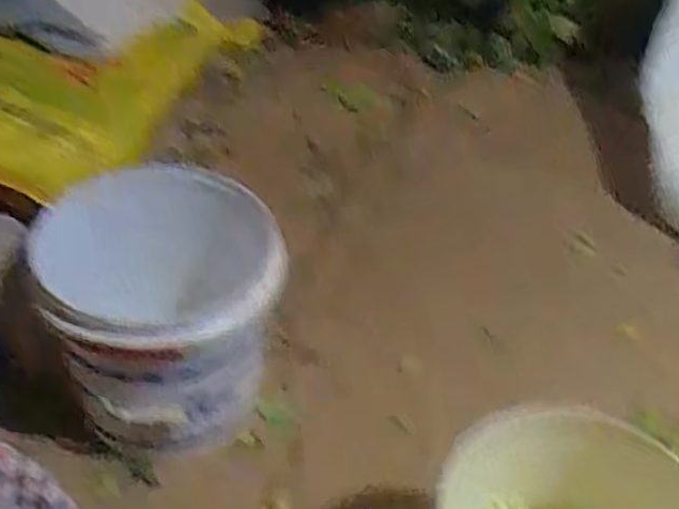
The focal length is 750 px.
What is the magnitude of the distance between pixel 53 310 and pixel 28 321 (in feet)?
0.645

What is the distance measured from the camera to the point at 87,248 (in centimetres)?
87.0

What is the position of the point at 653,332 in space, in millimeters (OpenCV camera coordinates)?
(521, 128, 1233)

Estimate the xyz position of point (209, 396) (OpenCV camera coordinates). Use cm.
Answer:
(-14.4, 15.6, 83.5)

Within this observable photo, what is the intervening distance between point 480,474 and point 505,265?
0.841 metres

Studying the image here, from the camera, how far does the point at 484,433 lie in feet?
2.252

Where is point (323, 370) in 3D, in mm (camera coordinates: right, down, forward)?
(-21, 152, 990)

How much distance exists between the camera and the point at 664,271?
4.006 ft

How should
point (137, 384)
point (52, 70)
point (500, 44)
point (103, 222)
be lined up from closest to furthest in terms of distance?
point (137, 384)
point (103, 222)
point (52, 70)
point (500, 44)

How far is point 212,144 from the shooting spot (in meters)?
1.447

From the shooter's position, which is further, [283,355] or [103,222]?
[283,355]

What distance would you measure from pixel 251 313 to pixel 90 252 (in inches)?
9.08

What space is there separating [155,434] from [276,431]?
16.4cm

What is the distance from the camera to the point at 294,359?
3.328 feet

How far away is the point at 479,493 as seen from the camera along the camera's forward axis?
72.8 cm

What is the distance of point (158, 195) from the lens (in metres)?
0.867

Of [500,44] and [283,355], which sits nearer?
[283,355]

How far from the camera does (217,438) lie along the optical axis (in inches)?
34.41

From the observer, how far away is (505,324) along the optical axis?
1522mm

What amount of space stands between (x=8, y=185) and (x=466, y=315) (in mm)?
982

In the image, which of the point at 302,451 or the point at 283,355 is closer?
the point at 302,451

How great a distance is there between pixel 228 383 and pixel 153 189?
236mm

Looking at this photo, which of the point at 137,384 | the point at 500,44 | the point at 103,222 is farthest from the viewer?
the point at 500,44
